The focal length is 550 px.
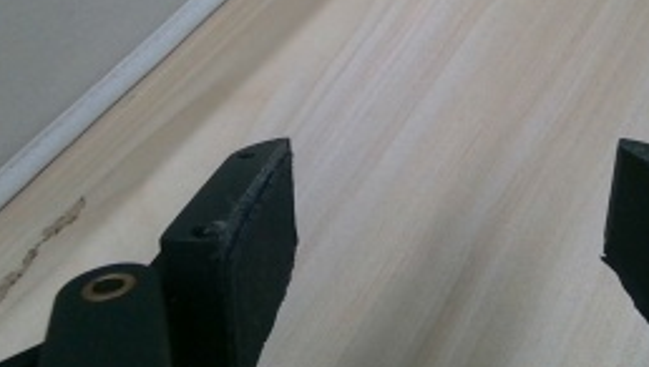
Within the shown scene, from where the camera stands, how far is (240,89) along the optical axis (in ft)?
0.694

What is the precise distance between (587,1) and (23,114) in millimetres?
213

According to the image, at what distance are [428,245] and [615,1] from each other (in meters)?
0.132

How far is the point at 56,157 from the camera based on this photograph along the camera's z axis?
0.208 meters

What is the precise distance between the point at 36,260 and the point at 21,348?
27 millimetres

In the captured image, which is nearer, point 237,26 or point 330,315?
point 330,315

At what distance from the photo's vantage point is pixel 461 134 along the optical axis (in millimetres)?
193

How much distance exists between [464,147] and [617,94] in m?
0.064

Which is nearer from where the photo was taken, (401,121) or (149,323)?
(149,323)

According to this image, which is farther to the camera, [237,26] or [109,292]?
[237,26]

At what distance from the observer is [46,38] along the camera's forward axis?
0.181 m

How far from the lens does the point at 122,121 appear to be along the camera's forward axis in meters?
0.211

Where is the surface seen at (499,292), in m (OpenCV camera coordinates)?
(0.056, 0.035, 0.171)

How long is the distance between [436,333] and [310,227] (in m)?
0.053

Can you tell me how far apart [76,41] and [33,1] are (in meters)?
0.022

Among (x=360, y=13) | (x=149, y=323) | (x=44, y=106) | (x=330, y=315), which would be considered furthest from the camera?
(x=360, y=13)

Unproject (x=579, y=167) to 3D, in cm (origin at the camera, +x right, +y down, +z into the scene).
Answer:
(9.0, -0.5, 18.3)

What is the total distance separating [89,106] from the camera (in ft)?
0.683

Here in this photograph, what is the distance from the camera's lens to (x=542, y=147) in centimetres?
18.8

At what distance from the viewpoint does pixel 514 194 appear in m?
0.182

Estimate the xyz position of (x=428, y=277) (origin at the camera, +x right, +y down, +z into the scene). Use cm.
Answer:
(3.4, 3.0, 17.6)

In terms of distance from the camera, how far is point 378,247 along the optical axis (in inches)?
7.15

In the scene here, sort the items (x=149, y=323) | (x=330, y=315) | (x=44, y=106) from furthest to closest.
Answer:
(x=44, y=106)
(x=330, y=315)
(x=149, y=323)
